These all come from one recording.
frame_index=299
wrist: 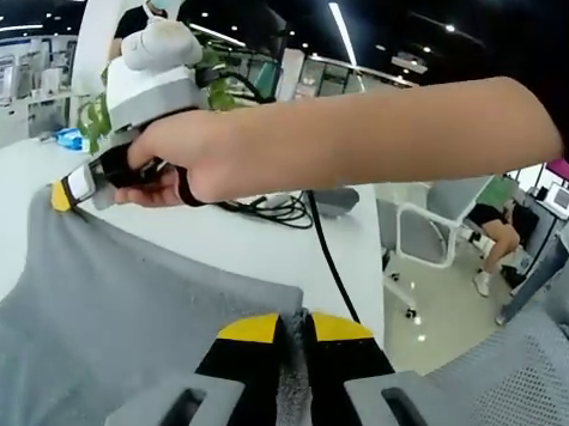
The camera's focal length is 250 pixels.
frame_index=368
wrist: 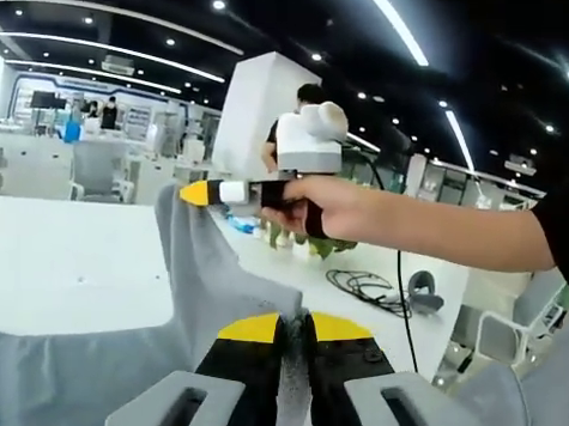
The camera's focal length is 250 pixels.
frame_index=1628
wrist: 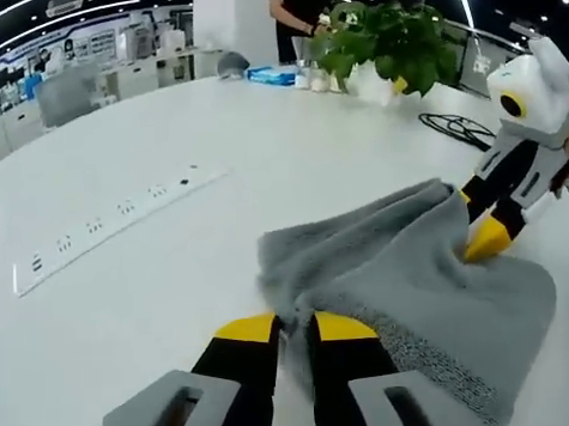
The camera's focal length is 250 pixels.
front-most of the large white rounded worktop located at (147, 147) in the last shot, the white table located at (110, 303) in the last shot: white table
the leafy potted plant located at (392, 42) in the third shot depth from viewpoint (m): 0.424
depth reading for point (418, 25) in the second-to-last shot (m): 1.890
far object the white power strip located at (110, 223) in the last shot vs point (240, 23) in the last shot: point (240, 23) in the last shot
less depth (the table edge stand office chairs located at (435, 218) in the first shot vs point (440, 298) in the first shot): table edge stand office chairs located at (435, 218) in the first shot
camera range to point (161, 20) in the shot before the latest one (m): 2.637
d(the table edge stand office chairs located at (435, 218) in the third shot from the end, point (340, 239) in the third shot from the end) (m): 0.686
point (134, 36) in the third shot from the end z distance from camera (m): 0.118
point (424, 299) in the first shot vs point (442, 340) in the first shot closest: point (442, 340) in the first shot
